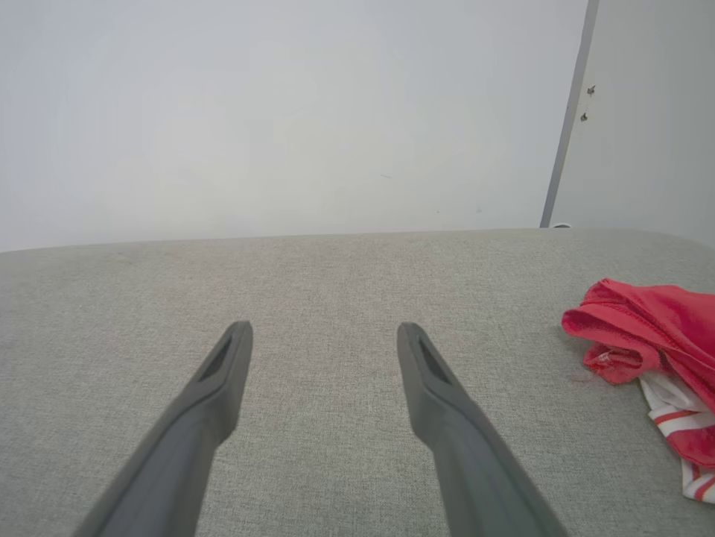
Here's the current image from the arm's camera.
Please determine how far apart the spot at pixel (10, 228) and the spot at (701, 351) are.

About 102.7 centimeters.

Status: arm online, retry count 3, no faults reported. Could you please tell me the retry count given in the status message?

3

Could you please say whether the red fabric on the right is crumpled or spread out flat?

Crumpled

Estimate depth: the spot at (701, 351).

About 21.0 centimeters.

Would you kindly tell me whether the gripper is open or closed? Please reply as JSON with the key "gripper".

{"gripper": "open"}

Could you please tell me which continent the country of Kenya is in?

Africa

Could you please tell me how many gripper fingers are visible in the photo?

Two

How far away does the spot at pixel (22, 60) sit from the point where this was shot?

About 51.6 centimeters.

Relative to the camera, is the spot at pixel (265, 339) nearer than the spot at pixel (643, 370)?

No.

